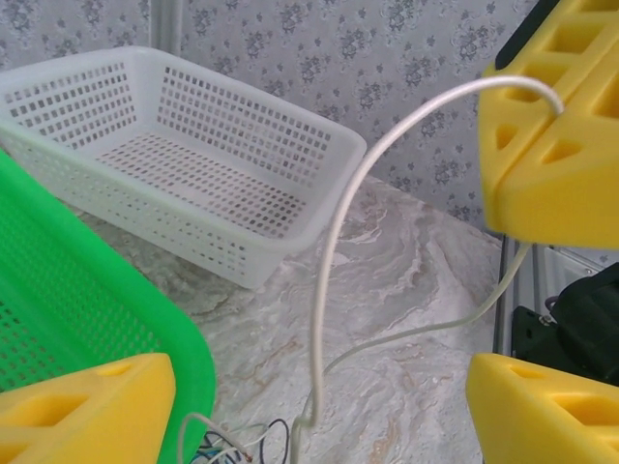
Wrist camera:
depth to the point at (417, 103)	61.9 cm
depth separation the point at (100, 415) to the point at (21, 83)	31.2 cm
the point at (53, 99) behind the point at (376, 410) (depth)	8.2 cm
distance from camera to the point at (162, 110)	53.8 cm
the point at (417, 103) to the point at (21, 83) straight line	52.6 cm
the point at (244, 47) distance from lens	69.6 cm
